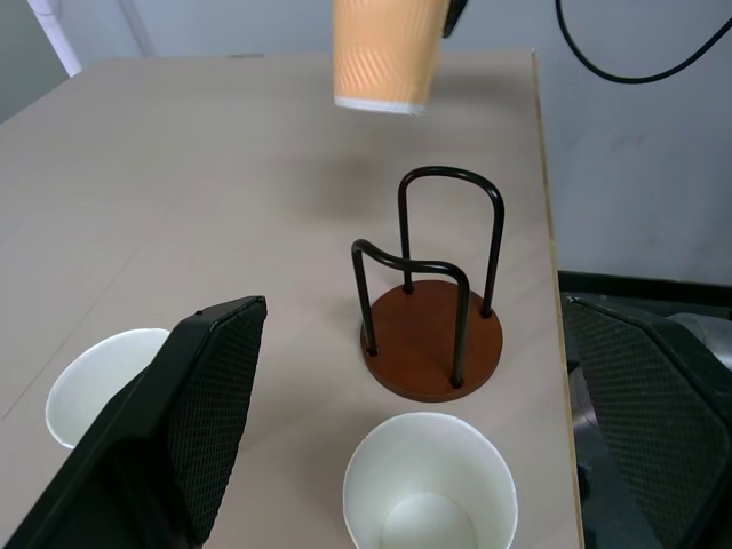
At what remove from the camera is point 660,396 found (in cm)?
7.1

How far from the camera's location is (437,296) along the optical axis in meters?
0.361

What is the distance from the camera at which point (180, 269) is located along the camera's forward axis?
0.419 m

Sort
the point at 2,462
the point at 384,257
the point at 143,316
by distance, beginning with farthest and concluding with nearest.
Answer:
the point at 143,316 > the point at 2,462 > the point at 384,257

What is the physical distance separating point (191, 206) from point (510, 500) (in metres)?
0.419

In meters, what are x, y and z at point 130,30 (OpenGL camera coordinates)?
(-0.493, 0.517, -0.929)

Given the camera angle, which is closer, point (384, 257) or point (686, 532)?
point (686, 532)

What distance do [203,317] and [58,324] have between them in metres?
0.390

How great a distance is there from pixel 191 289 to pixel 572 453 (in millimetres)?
326

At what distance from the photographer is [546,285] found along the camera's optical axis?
36.8 centimetres

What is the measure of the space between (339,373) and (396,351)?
1.79 inches

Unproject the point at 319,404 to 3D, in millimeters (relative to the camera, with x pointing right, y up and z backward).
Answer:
(-33, -91, -319)

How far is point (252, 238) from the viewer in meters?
0.436

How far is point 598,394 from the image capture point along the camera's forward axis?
3.54 inches

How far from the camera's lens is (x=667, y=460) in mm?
70

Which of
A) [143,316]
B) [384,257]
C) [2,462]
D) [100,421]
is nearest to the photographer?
[100,421]

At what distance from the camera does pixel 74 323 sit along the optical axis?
1.271 ft

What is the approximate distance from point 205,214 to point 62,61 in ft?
2.440

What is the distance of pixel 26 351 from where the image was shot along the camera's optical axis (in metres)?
0.370

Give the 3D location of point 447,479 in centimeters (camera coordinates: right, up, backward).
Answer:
(4.5, -11.2, -24.6)

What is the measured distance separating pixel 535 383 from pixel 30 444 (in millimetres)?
359

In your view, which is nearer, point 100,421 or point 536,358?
point 100,421

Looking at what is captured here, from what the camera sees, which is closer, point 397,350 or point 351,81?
point 351,81
